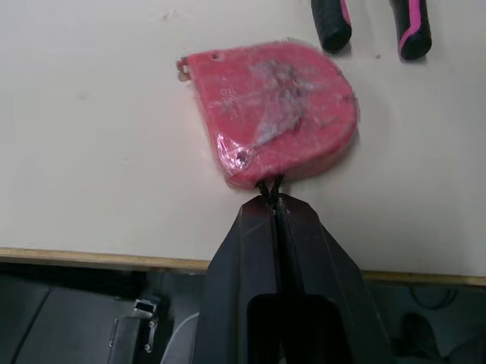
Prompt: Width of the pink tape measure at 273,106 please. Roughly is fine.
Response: Around 6 centimeters.

